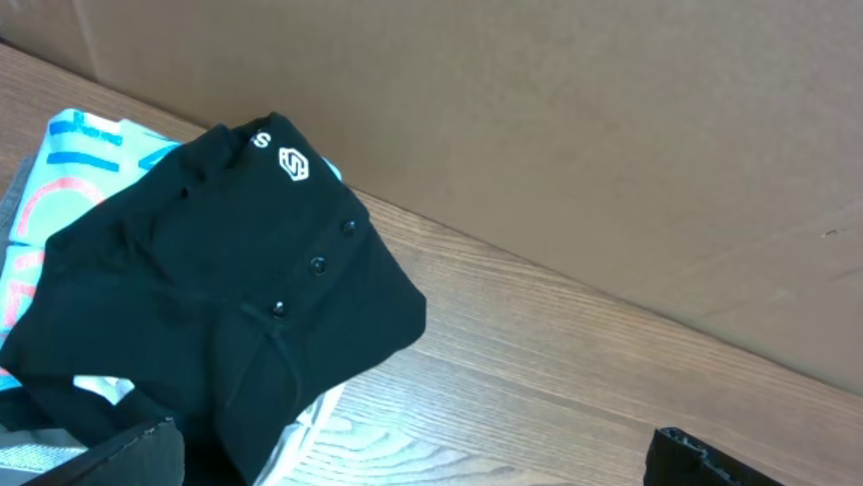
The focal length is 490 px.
Which way should I jog the tool to line it up with the light-blue shirt located at [69, 166], left or right?

Should be left.

remaining TCP advance to the light-blue shirt located at [69, 166]?

9.5 in in the pointing direction.

